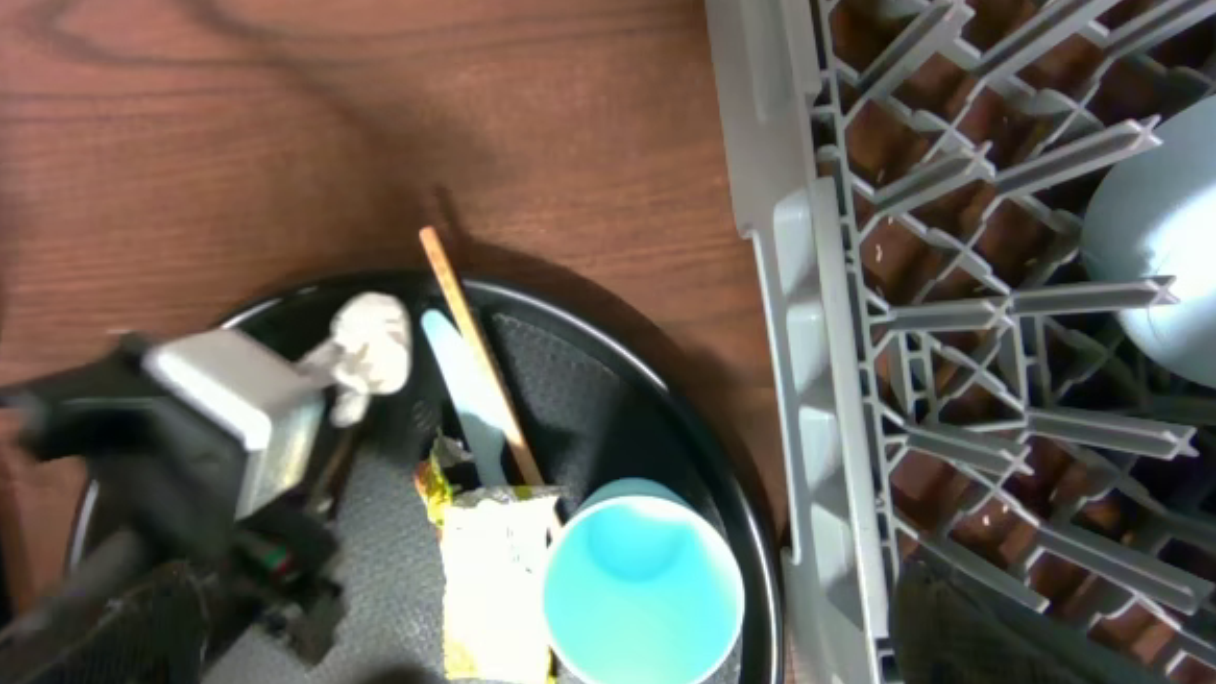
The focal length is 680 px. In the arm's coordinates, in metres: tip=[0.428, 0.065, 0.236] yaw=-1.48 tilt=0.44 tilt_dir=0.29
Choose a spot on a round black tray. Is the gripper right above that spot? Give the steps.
Round black tray: at (610, 426)
Going straight down, the gripper lands at: (594, 440)
Error right in the picture ≈ 0.008 m
Error up in the picture ≈ 0.007 m
Picture right, in the arm's axes = (cos(yaw), sin(yaw)) = (cos(-1.48), sin(-1.48)) = (0.091, -0.996)
Picture up, in the arm's axes = (-sin(yaw), cos(yaw)) = (0.996, 0.091)
Move = error right × picture right + error up × picture up = 0.008 × (0.091, -0.996) + 0.007 × (0.996, 0.091) = (0.008, -0.007) m
Goal = tip + move = (0.428, 0.065) + (0.008, -0.007) = (0.436, 0.058) m
Distance to move = √(0.008² + (-0.007)²) = 0.011 m
Lined up (within 0.02 m)? 0.011 < 0.02, so yes
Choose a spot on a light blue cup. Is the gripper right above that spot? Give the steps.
Light blue cup: at (643, 580)
Going straight down, the gripper lands at: (594, 440)
Error right in the picture ≈ 0.023 m
Error up in the picture ≈ -0.064 m
Picture right, in the arm's axes = (cos(yaw), sin(yaw)) = (cos(-1.48), sin(-1.48)) = (0.091, -0.996)
Picture up, in the arm's axes = (-sin(yaw), cos(yaw)) = (0.996, 0.091)
Move = error right × picture right + error up × picture up = 0.023 × (0.091, -0.996) + (-0.064) × (0.996, 0.091) = (-0.062, -0.029) m
Goal = tip + move = (0.428, 0.065) + (-0.062, -0.029) = (0.366, 0.036) m
Distance to move = √((-0.062)² + (-0.029)²) = 0.068 m
Lined up (within 0.02 m)? 0.068 ≥ 0.02, so no
